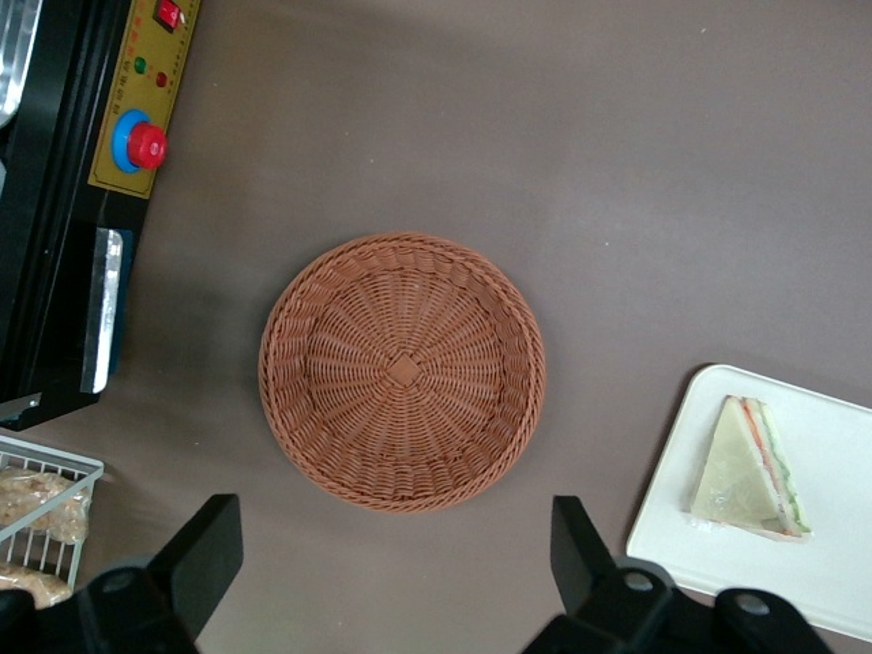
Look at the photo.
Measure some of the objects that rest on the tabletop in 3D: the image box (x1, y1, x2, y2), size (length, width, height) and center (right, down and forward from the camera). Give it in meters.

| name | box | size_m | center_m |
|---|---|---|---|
| round wicker basket | [259, 233, 545, 512] | [0.284, 0.284, 0.058] | [-0.035, 0.048, 0.565] |

